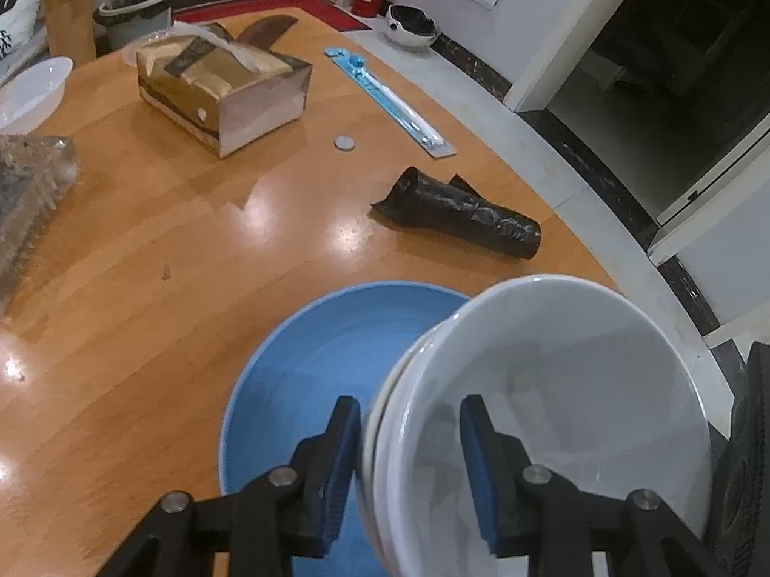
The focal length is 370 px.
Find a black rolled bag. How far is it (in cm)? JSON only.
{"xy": [462, 215], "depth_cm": 27.8}
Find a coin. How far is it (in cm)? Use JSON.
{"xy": [344, 142], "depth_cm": 31.6}
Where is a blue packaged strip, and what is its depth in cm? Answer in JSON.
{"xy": [390, 100], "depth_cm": 36.6}
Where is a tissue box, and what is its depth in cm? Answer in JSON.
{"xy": [226, 82], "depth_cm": 21.7}
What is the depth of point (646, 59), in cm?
197.7
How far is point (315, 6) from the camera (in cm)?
142.6
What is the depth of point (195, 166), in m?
0.254
